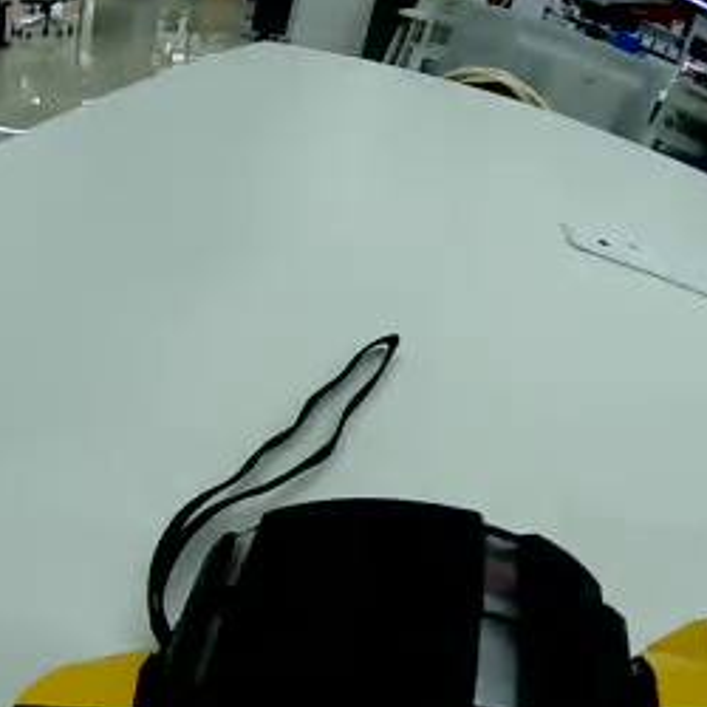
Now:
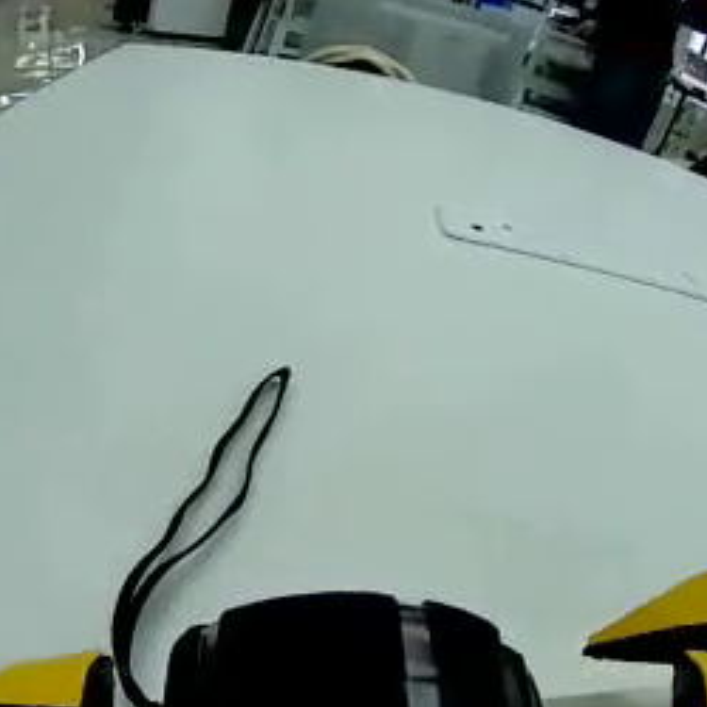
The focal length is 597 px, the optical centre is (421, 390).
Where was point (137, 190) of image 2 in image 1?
[261, 165]
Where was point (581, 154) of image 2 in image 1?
[703, 192]
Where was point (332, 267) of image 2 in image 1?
[449, 257]
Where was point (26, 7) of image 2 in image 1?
[166, 8]
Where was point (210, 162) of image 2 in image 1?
[337, 151]
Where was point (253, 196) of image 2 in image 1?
[377, 185]
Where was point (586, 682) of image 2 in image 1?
out of view
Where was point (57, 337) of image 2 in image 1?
[161, 279]
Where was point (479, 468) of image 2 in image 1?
[578, 464]
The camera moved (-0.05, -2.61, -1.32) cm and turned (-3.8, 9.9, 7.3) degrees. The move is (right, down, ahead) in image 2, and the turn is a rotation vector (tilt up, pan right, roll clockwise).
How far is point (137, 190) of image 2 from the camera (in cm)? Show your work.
Match in image 1: (261, 165)
Lens distortion: too large to triangulate
Estimated depth ≈ 38.2 cm
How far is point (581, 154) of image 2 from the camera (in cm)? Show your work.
Match in image 1: (703, 192)
Lens distortion: too large to triangulate
Estimated depth ≈ 83.0 cm
